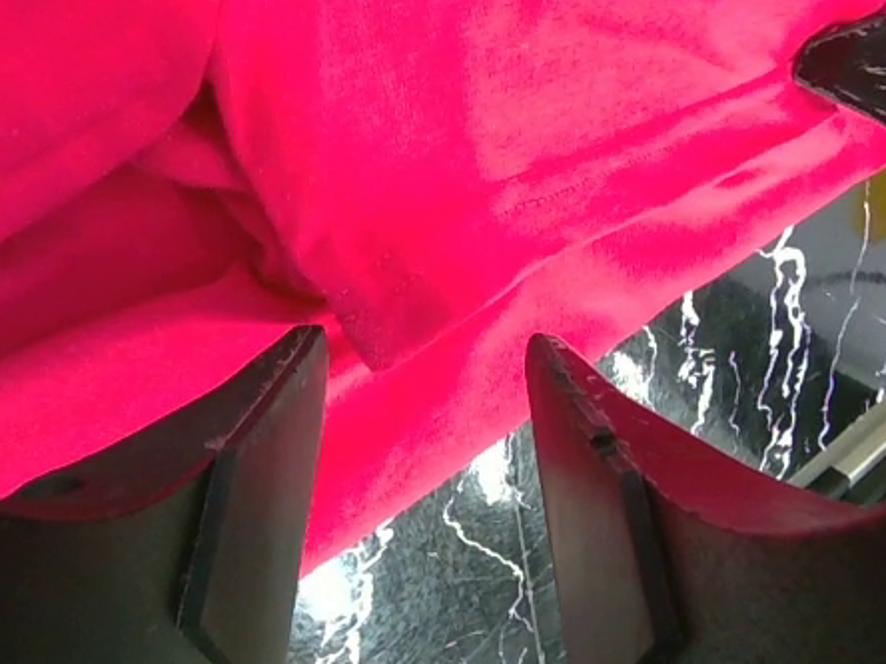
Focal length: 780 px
left or right of the jaws: the red cloth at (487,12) -> Right
From the tips of the fingers, how far forward along the approach axis is the red cloth? -> Approximately 5.3 cm
